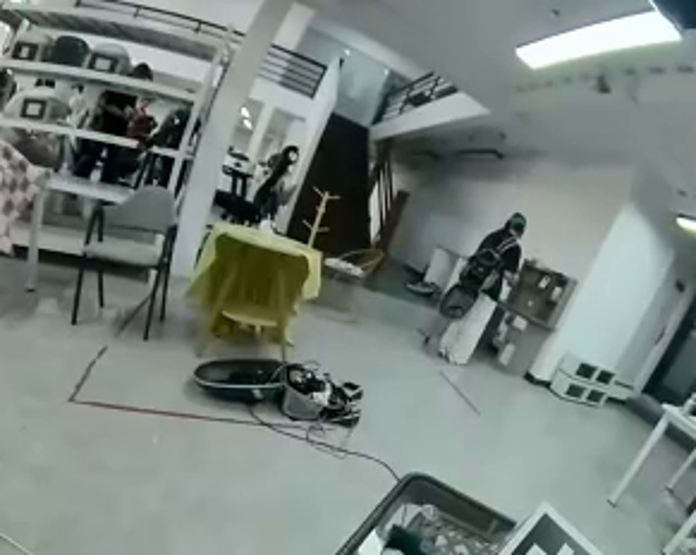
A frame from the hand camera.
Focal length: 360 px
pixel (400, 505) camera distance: 18.4 in.
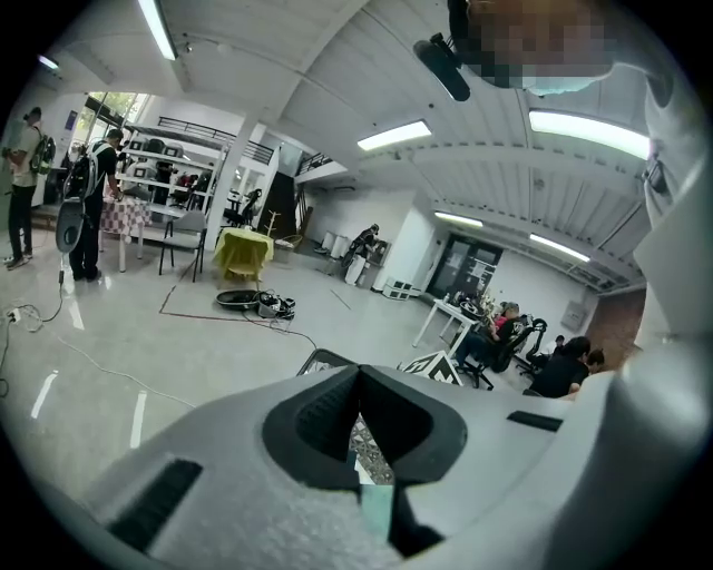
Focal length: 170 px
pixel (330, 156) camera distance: 123.2 in.
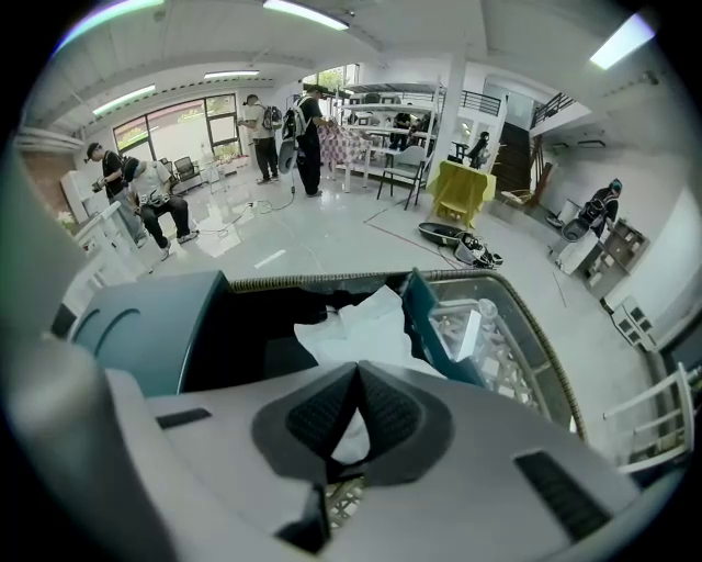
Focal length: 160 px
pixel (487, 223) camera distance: 82.0 in.
